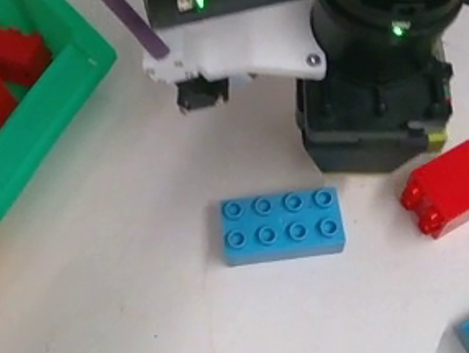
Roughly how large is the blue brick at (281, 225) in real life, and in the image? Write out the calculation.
Physical size ≈ 6.2 cm
Opposite edges: (223, 233), (342, 218)
Size in pixels = sqrt((342 - 223)^2 + (233 - 218)^2) = 120 px
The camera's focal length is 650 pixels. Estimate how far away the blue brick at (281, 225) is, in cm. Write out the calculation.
Depth = focal length * physical size / size in pixels = 650 * 6.2 / 120 = 33.6 cm
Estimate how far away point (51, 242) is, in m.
0.363
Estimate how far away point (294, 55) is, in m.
0.277
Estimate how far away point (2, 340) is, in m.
0.339
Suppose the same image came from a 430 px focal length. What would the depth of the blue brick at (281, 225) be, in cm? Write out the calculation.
Depth = focal length * physical size / size in pixels = 430 * 6.2 / 120 = 22.2 cm
